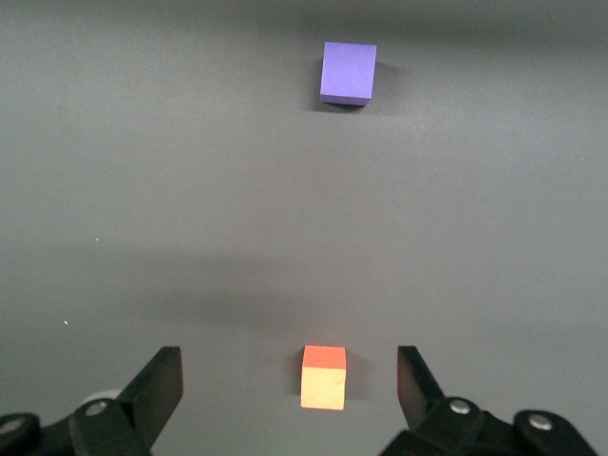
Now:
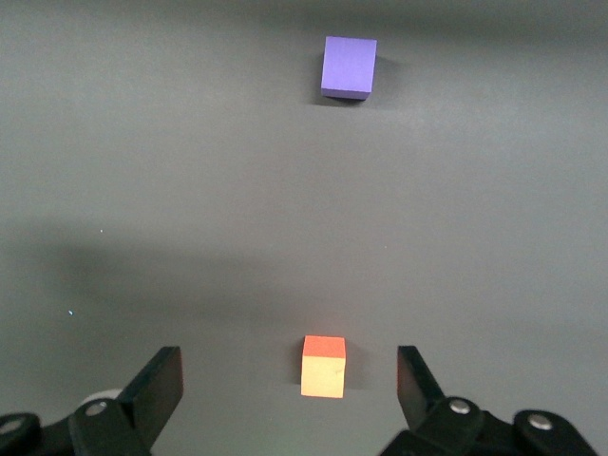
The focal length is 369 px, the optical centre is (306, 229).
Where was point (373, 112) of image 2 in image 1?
[373, 118]
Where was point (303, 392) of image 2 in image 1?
[303, 404]
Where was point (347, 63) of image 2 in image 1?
[346, 68]
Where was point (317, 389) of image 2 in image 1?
[317, 401]
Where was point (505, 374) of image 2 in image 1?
[510, 384]
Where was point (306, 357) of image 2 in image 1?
[306, 368]
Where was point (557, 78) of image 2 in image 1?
[559, 83]
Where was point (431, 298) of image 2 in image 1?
[433, 307]
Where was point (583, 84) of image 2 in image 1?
[586, 89]
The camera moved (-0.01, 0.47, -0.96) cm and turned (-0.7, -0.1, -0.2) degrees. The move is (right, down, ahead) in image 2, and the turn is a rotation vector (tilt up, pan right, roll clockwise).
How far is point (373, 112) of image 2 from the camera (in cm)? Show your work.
Same point in image 1: (373, 118)
Lens distortion: small
With the camera's turn undone = (373, 118) rotated by (0.7, 0.1, 0.2) degrees = (374, 113)
Disparity in x = 374 - 373 = 1 px, too small to triangulate
Depth: about 49.6 cm
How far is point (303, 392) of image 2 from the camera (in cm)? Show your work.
Same point in image 1: (303, 404)
Lens distortion: small
With the camera's turn undone = (303, 404) rotated by (0.7, 0.1, 0.2) degrees = (303, 398)
Disparity in y = 398 - 392 = 6 px, too small to triangulate
Depth: about 51.6 cm
